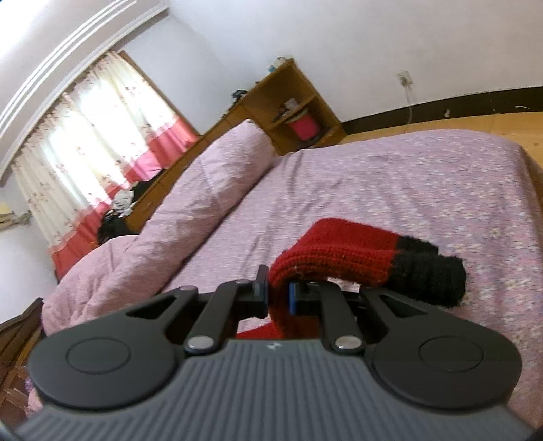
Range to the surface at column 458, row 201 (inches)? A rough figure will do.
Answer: Approx. 9 in.
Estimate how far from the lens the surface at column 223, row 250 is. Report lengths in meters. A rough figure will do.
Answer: Approx. 0.61 m.
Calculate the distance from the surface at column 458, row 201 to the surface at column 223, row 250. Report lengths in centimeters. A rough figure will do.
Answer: Approx. 52 cm.
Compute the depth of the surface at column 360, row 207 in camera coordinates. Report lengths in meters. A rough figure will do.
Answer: Approx. 0.34 m.
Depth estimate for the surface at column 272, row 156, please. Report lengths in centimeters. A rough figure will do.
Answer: Approx. 85 cm.
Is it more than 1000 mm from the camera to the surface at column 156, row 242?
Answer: Nope.
